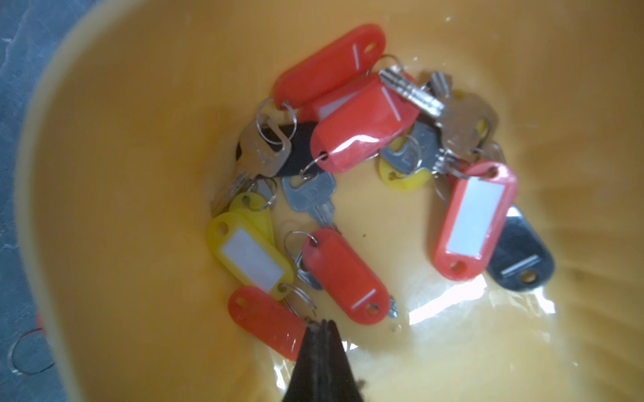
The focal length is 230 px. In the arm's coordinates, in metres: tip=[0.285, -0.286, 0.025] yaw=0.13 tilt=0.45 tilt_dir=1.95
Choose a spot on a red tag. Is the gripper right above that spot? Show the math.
Red tag: at (338, 268)
Spot straight below the gripper: (324, 309)
Offset right in the image ≈ 0.007 m
Offset up in the image ≈ 0.022 m
Image right, in the arm's axes = (cos(yaw), sin(yaw)) = (cos(0.13), sin(0.13)) = (0.992, 0.130)
Image up, in the arm's axes = (-sin(yaw), cos(yaw)) = (-0.130, 0.992)
Move = offset right × image right + offset up × image up = 0.007 × (0.992, 0.130) + 0.022 × (-0.130, 0.992) = (0.004, 0.023) m
New position = tip + move = (0.285, -0.286) + (0.004, 0.023) = (0.289, -0.263) m
Length of the move = √(0.004² + 0.023²) = 0.023 m
Lined up (within 0.02 m)? 0.023 ≥ 0.02, so no
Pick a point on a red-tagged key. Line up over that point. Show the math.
Red-tagged key: at (484, 196)
Spot straight below the gripper: (324, 309)
Offset right in the image ≈ 0.064 m
Offset up in the image ≈ 0.053 m
Image right, in the arm's axes = (cos(yaw), sin(yaw)) = (cos(0.13), sin(0.13)) = (0.992, 0.130)
Image up, in the arm's axes = (-sin(yaw), cos(yaw)) = (-0.130, 0.992)
Move = offset right × image right + offset up × image up = 0.064 × (0.992, 0.130) + 0.053 × (-0.130, 0.992) = (0.057, 0.061) m
New position = tip + move = (0.285, -0.286) + (0.057, 0.061) = (0.342, -0.225) m
Length of the move = √(0.057² + 0.061²) = 0.083 m
Lined up to begin with (within 0.02 m)? 0.083 ≥ 0.02, so no
